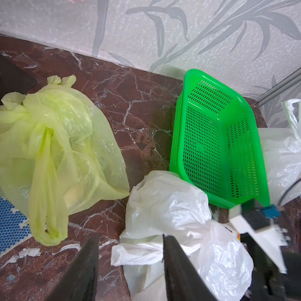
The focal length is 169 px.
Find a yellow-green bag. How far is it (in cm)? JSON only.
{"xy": [37, 145], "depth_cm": 18.5}
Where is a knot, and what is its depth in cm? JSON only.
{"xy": [43, 117], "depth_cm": 18.2}
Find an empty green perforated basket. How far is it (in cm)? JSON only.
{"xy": [217, 140], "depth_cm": 57.0}
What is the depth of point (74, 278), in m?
0.066
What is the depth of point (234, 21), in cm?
50.6
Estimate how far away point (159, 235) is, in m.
0.261
